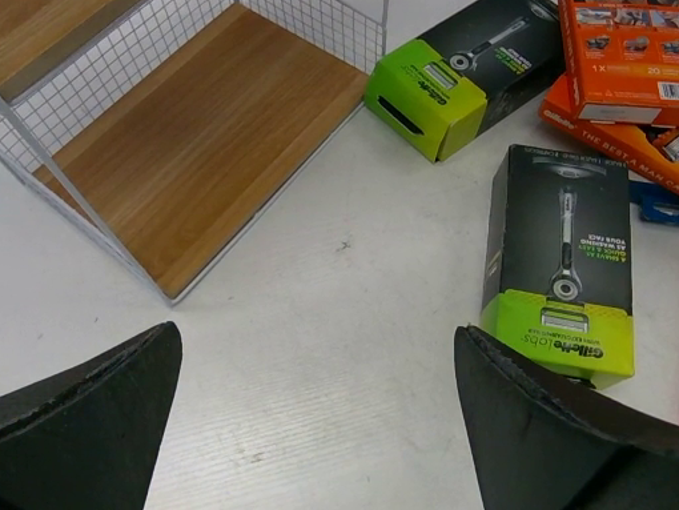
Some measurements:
From where the camera stands, is the surface at (x=306, y=24) or the surface at (x=79, y=145) closer? surface at (x=79, y=145)
If you measured straight from the surface at (x=547, y=320) to the surface at (x=562, y=260) with a ruler, what would you get in cm? No need to be exact. Just the number. 5
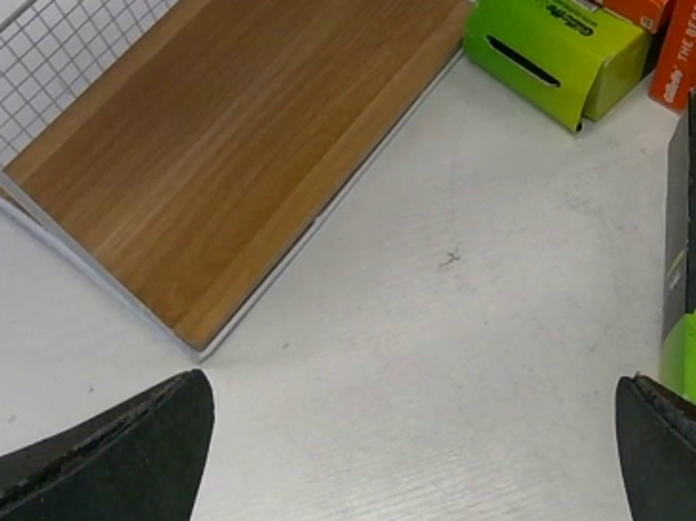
From where the camera stands, is the surface at (x=611, y=251) or the surface at (x=432, y=88) closer? surface at (x=611, y=251)
If you measured straight from the surface at (x=432, y=88) to the surface at (x=449, y=244) with a ruler, what would you get in cm? No need to be exact. Just the number. 12
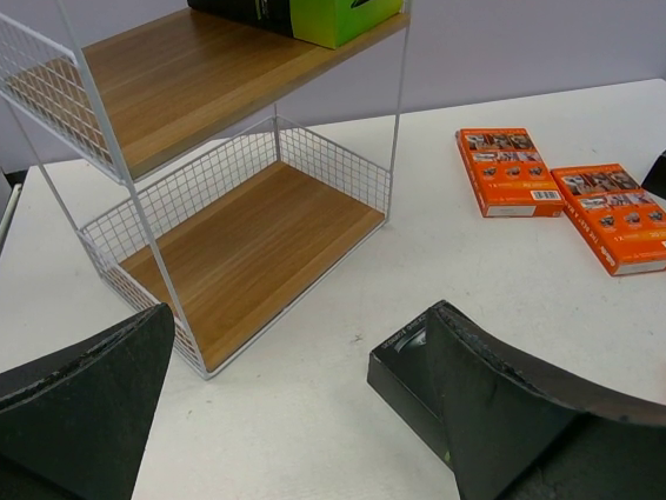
From where the camera stands, is the surface at (x=332, y=485) or the surface at (x=464, y=420) closer? surface at (x=464, y=420)
If you measured straight from the surface at (x=152, y=171) to the surface at (x=528, y=440) with a ruler, what would you get in cm? No need to be exact. Just the number. 26
